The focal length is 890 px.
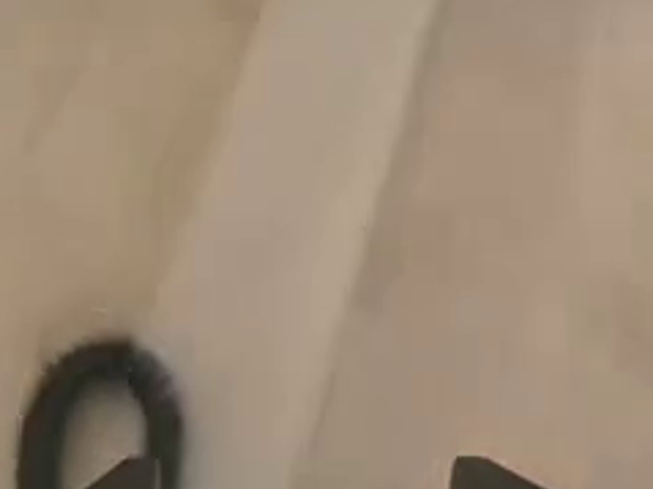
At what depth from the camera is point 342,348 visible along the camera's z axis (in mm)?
216

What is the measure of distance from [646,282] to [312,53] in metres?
0.108

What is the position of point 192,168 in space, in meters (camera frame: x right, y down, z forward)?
(-0.036, -0.020, 0.237)

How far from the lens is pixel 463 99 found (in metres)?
0.252

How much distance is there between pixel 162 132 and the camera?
0.242 m

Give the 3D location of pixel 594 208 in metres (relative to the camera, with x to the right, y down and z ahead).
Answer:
(0.068, -0.008, 0.238)

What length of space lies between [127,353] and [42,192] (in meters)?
0.056

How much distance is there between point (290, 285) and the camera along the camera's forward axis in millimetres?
223

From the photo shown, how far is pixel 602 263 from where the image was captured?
231 mm

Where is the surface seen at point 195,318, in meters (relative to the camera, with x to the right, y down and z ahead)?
(-0.033, 0.018, 0.217)

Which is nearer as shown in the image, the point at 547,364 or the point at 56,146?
the point at 547,364

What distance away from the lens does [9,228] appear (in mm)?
226

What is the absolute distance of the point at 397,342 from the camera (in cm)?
21.7

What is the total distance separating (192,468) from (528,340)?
0.285ft

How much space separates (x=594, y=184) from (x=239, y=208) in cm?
9.3

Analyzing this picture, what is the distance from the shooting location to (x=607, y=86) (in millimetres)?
256

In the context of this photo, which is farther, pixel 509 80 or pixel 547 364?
pixel 509 80

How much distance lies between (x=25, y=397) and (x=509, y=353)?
0.117 metres

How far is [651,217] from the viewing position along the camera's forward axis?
23.8 centimetres

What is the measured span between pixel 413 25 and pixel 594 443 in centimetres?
12.6
